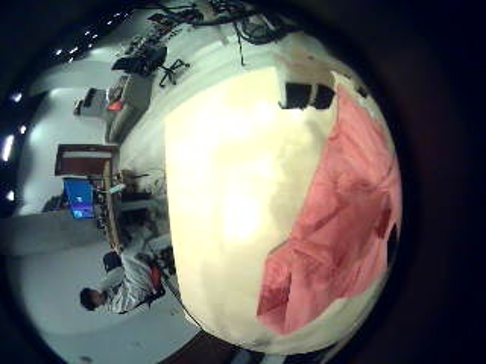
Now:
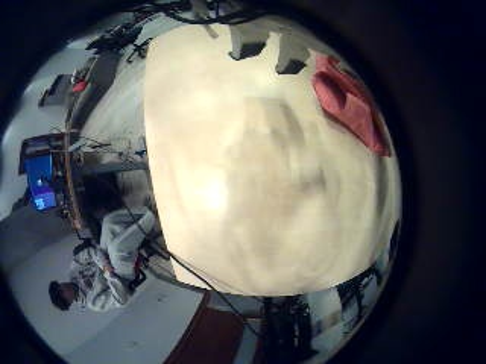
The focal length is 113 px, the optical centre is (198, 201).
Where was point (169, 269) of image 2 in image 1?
hidden
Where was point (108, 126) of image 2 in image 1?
[146, 151]
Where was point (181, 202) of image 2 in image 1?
[192, 292]
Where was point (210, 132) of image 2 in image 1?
[209, 276]
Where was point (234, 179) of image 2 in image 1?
[218, 299]
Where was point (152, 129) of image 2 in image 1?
[176, 249]
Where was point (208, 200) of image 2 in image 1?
[205, 300]
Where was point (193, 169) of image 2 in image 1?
[199, 285]
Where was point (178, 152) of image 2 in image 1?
[191, 273]
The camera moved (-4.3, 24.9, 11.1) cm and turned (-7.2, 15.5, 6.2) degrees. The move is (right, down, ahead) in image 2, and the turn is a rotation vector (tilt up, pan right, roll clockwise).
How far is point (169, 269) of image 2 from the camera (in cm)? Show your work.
In image 1: hidden, so can't triangulate
Depth: about 145.0 cm
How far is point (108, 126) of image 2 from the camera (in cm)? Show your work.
In image 1: (146, 151)
Lens distortion: too large to triangulate
Depth: about 133.0 cm
